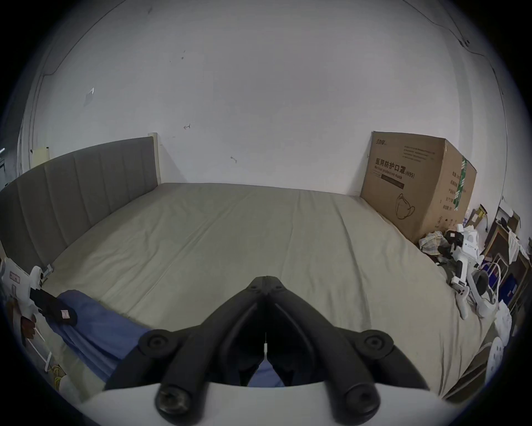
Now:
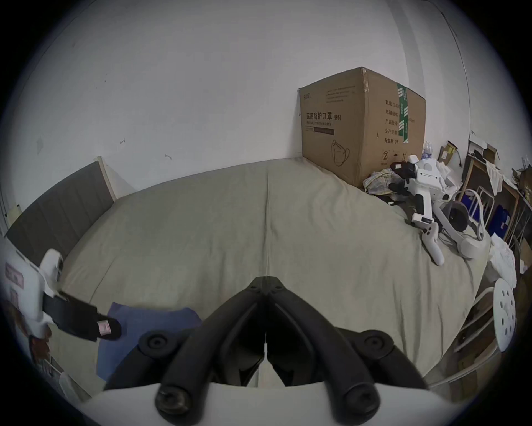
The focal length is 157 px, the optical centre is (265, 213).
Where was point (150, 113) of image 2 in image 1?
[226, 108]
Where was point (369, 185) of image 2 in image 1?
[425, 244]
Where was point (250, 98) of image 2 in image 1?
[330, 127]
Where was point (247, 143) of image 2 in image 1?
[316, 170]
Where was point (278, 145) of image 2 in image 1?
[341, 180]
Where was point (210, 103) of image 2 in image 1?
[292, 119]
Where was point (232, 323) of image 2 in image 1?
on the gripper
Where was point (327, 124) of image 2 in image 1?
[397, 177]
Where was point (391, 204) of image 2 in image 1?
[437, 264]
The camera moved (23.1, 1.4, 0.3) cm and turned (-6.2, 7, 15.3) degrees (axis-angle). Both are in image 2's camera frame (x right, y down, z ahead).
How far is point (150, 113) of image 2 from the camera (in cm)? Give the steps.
Match in image 1: (226, 108)
Lens distortion: too large to triangulate
Estimated depth ≈ 69.0 cm
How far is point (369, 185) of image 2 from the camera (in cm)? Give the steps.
Match in image 1: (425, 244)
Lens distortion: too large to triangulate
Estimated depth ≈ 51.4 cm
